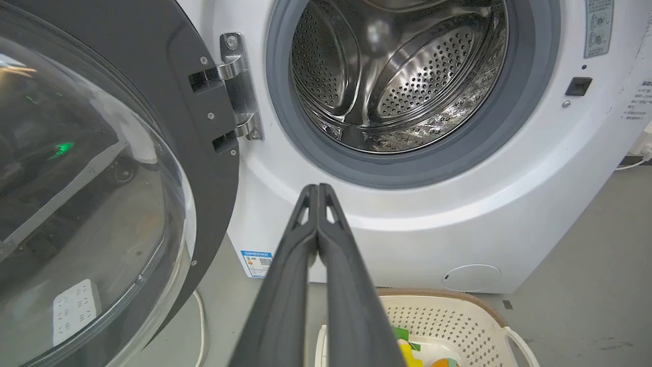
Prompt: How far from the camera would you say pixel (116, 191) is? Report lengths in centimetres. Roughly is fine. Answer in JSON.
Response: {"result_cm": 24}

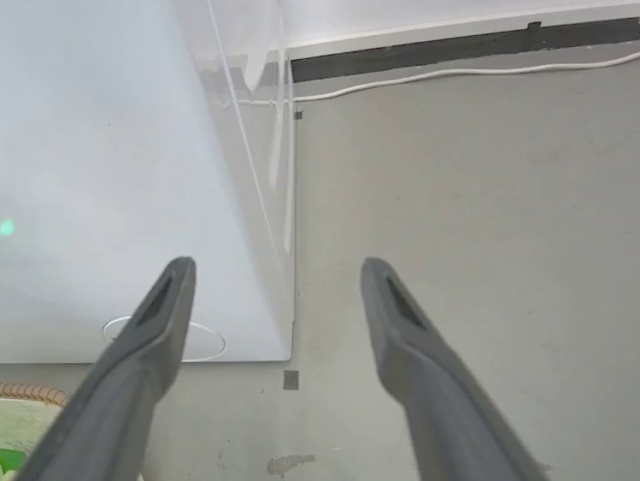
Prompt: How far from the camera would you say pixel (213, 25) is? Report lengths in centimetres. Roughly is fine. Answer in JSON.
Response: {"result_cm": 19}

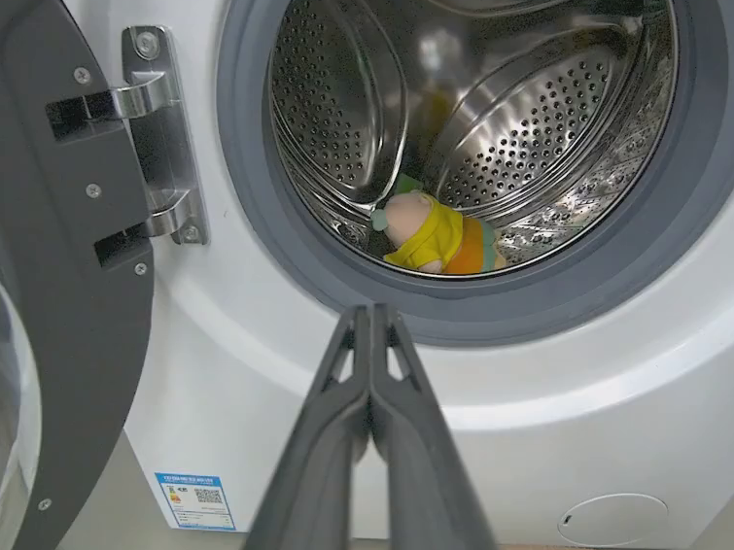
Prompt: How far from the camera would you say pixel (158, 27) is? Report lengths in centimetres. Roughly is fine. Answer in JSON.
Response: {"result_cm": 28}

